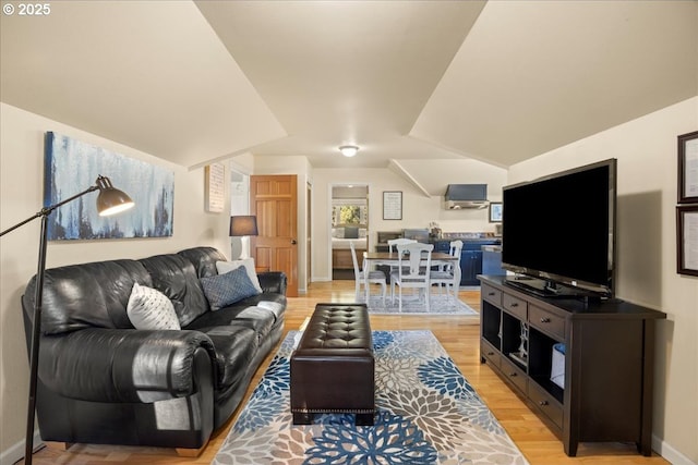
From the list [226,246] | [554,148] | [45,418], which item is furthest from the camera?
[226,246]

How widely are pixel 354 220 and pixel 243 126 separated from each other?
23.7 ft

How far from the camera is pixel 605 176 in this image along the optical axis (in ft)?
5.99

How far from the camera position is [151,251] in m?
3.11

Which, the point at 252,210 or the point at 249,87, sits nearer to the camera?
the point at 249,87

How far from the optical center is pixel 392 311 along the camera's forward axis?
4691mm

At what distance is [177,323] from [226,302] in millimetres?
888

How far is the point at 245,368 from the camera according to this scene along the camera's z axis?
7.45 feet

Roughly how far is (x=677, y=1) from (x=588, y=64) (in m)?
0.43

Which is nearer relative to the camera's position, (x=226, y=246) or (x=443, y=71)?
(x=443, y=71)

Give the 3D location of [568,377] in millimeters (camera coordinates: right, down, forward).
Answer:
(1162, 767, 1780)

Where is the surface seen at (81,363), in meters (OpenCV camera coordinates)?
(-1.31, 0.64, 1.65)

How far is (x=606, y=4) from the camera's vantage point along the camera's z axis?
4.83 ft

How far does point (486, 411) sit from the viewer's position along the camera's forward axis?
7.38 feet

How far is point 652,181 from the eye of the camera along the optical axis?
186cm

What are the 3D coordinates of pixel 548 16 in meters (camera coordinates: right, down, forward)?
(0.98, -1.06, 1.66)

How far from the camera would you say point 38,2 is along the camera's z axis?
146 centimetres

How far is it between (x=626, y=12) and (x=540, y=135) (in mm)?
1273

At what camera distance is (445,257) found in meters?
4.93

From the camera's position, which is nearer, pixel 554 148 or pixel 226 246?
pixel 554 148

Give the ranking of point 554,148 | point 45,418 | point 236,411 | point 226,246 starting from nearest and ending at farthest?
1. point 45,418
2. point 236,411
3. point 554,148
4. point 226,246

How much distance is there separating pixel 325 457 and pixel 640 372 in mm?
1722

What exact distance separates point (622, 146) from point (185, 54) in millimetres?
2776
